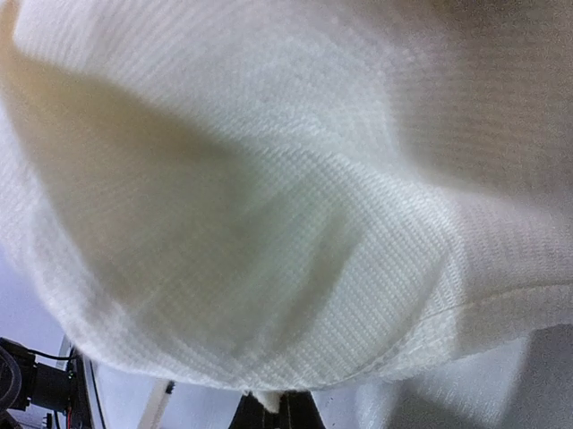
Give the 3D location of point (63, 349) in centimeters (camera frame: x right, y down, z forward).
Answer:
(-43.1, 26.6, 46.5)

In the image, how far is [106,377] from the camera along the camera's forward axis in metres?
0.293

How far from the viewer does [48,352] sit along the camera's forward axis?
1.464 ft

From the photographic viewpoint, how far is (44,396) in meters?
0.268

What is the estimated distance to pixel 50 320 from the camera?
0.457m

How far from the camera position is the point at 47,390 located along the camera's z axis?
27.6cm

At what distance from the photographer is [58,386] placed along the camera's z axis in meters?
0.292

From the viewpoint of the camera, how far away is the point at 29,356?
0.286 meters

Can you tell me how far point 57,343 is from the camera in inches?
18.13

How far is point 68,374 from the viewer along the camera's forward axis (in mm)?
326
